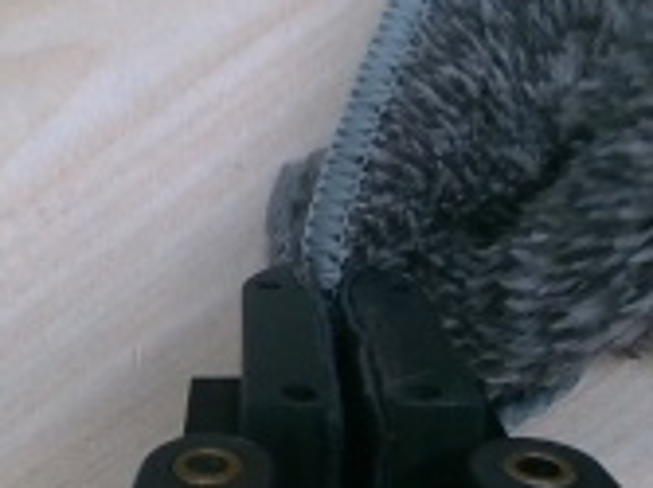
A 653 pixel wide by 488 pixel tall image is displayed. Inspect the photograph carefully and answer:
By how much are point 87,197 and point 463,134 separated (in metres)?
0.06

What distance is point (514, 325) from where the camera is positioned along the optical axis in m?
0.11

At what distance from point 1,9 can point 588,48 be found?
9.8cm

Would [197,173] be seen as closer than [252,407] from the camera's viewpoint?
No

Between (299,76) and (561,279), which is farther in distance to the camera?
(299,76)

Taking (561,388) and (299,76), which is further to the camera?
(299,76)

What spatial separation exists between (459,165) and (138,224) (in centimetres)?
5.0

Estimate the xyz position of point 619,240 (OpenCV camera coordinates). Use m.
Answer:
(0.038, 0.000, 0.116)

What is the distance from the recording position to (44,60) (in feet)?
0.47

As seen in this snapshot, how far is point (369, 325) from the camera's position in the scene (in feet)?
0.30

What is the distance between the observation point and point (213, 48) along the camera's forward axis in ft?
0.48

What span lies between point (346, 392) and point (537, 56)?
0.07 metres

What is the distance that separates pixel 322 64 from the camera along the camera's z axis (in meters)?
0.15

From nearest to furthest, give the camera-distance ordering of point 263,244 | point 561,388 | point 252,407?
1. point 252,407
2. point 561,388
3. point 263,244

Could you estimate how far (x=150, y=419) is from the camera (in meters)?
0.12

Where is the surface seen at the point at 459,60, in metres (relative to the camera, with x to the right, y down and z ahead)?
(0.018, -0.026, 0.123)

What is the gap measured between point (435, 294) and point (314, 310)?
0.03 metres

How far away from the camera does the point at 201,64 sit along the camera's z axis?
145 millimetres

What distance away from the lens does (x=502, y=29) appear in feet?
0.42

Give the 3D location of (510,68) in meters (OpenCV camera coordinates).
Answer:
(0.026, -0.026, 0.128)

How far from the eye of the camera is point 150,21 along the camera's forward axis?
14.7cm

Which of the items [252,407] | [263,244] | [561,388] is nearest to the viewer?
[252,407]
